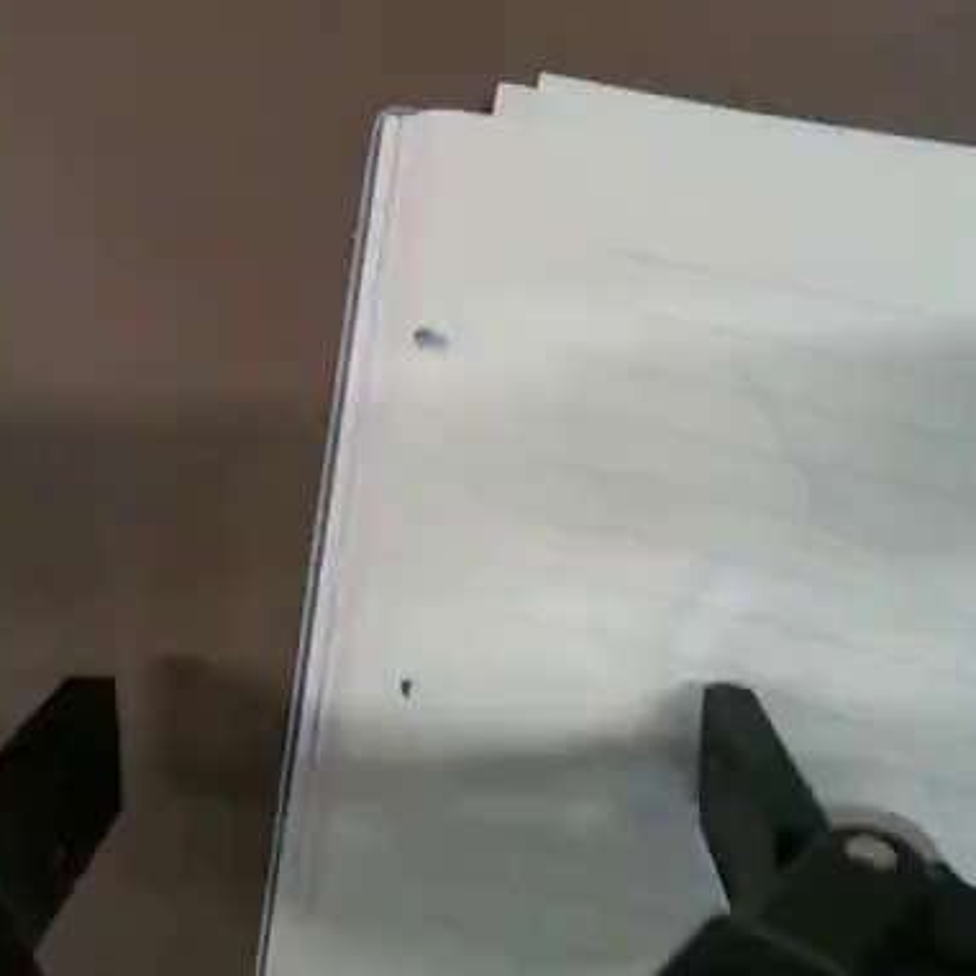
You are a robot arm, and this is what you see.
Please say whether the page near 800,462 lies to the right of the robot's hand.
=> yes
